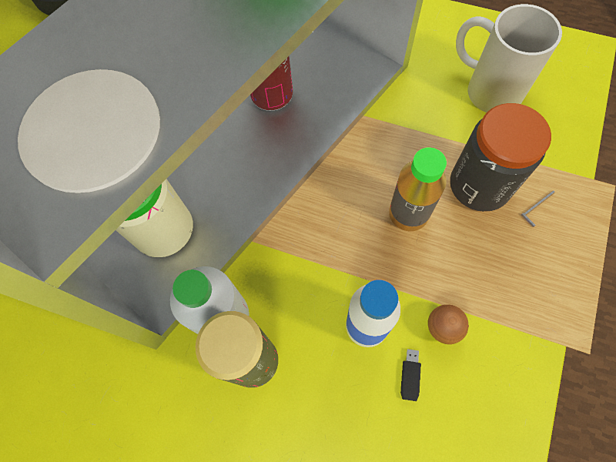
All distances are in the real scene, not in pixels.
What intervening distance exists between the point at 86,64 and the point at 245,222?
0.772ft

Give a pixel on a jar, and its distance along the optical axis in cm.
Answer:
(500, 156), 43.7 cm

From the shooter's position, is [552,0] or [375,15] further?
[552,0]

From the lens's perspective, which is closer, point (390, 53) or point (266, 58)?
point (266, 58)

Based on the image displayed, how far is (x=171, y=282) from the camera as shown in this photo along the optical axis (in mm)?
509

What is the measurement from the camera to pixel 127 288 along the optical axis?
50.9cm

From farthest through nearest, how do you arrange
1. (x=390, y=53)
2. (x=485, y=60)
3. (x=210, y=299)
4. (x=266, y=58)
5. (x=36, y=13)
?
(x=36, y=13)
(x=390, y=53)
(x=485, y=60)
(x=210, y=299)
(x=266, y=58)

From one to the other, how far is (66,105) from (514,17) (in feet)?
1.537

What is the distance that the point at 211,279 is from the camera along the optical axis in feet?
1.361

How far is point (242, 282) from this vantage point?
1.712 ft

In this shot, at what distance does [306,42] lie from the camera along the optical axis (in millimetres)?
619

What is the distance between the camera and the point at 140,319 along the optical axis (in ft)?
1.553

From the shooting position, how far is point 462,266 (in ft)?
1.700

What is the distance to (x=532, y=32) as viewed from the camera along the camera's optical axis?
53.6 cm

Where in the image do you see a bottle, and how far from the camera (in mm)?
(203, 296), 389 mm

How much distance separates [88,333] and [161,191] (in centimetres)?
19.2

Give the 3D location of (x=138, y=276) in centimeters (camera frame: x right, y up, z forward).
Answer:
(-18.4, -4.9, 51.3)

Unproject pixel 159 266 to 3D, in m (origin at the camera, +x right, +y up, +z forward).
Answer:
(-0.162, -0.038, 0.516)

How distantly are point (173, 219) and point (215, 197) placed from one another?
0.278 ft
